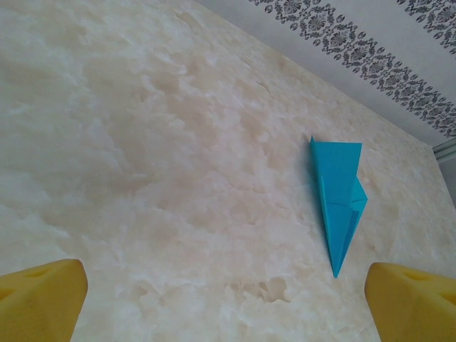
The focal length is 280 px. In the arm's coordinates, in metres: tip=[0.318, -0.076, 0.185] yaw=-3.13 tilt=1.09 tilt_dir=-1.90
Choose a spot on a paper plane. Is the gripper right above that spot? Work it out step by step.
Paper plane: at (336, 159)
Where the gripper would land: (106, 309)
Error right in the picture ≈ 0.270 m
Error up in the picture ≈ 0.208 m
Picture right, in the arm's axes = (cos(yaw), sin(yaw)) = (cos(-3.13), sin(-3.13)) = (-1.000, -0.012)
Picture up, in the arm's axes = (-sin(yaw), cos(yaw)) = (0.012, -1.000)
Move = error right × picture right + error up × picture up = 0.270 × (-1.000, -0.012) + 0.208 × (0.012, -1.000) = (-0.268, -0.211) m
New position = tip + move = (0.318, -0.076) + (-0.268, -0.211) = (0.050, -0.287) m
Length of the move = √((-0.268)² + (-0.211)²) = 0.341 m
Lined up (within 0.02 m)? 0.341 ≥ 0.02, so no
